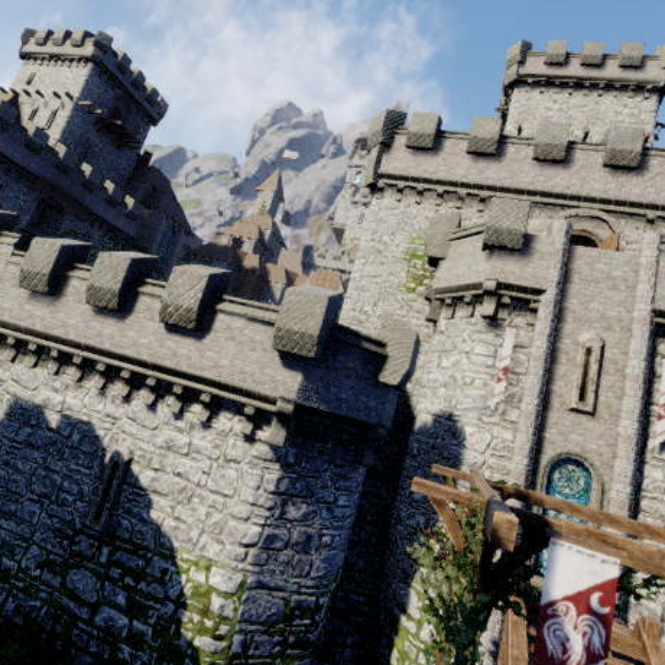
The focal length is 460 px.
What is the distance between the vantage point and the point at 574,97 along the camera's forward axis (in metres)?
32.7

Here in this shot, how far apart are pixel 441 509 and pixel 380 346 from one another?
26.5ft

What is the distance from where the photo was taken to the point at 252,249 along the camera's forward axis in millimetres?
69259

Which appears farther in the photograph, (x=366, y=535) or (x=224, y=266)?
(x=224, y=266)

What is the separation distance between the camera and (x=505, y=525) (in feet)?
17.0

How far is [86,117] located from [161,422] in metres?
45.8

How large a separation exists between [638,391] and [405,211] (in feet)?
41.3

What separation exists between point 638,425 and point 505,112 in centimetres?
3075

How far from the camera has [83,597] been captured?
14.1 meters

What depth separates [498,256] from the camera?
16.8 m

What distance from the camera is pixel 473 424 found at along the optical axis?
16218 mm

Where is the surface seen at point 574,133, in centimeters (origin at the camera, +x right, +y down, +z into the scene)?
(1752, -1437, 3211)

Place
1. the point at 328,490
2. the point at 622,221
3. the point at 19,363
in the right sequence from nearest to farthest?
1. the point at 328,490
2. the point at 19,363
3. the point at 622,221

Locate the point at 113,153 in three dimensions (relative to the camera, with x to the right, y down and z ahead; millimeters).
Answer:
(-24608, -20228, 51594)

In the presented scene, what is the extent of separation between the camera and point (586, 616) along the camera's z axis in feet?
19.4

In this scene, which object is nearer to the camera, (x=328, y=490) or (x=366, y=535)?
(x=328, y=490)

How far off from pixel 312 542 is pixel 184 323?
7643 mm

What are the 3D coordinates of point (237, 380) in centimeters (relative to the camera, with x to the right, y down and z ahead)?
(-277, 140, 1388)

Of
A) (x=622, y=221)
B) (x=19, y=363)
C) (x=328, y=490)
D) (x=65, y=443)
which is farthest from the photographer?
(x=622, y=221)

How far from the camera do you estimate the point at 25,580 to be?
14.7 m

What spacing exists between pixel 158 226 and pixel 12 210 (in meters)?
16.8

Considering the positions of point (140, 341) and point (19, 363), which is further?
point (19, 363)

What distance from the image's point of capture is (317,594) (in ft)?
46.7
